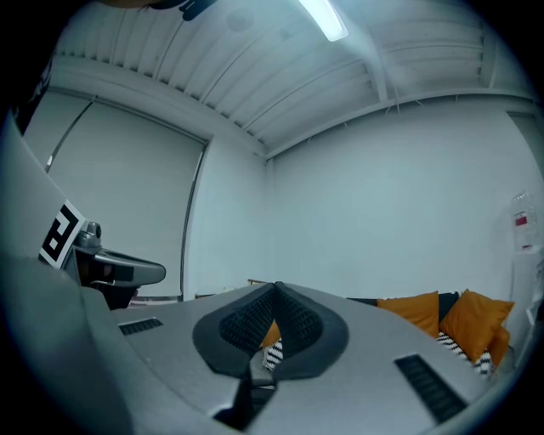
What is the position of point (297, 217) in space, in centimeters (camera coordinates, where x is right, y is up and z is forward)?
(39.3, 0.7, 199.7)

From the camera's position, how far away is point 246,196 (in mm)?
2126

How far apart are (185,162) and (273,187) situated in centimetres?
156.8

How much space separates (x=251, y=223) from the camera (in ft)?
6.899

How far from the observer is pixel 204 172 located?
162.1 centimetres

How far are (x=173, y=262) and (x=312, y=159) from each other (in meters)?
2.593

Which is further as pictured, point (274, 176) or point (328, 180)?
point (274, 176)

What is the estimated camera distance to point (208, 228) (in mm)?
1560

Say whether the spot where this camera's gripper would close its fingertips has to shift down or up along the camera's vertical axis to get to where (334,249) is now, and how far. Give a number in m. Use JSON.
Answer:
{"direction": "down", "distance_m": 0.355}

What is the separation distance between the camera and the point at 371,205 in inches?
53.06

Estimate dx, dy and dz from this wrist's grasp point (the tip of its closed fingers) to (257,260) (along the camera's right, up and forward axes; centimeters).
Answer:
(-25.1, -65.3, 194.6)

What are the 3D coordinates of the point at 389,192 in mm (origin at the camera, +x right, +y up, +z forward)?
(1396, 301, 1217)

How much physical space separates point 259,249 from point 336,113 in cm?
258.6

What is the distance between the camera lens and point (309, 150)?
2.124 meters

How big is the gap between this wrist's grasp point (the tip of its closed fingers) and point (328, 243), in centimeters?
169.3

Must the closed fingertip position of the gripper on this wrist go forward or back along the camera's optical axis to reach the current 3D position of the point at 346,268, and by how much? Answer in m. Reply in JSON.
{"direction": "forward", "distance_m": 1.271}

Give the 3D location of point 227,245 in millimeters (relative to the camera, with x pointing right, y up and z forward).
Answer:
(-631, -396, 1715)

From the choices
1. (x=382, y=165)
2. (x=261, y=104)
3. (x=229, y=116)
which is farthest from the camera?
(x=229, y=116)

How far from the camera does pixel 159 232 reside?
1.295 metres

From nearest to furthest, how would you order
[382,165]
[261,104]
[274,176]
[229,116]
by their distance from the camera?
[382,165]
[261,104]
[229,116]
[274,176]

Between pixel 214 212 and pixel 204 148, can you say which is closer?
pixel 214 212

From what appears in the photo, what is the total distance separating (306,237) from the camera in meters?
1.830

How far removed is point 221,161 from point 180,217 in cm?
104.5

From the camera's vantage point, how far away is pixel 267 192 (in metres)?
2.486

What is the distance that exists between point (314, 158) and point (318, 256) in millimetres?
1580

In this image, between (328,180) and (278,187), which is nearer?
(328,180)

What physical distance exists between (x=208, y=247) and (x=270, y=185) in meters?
1.587
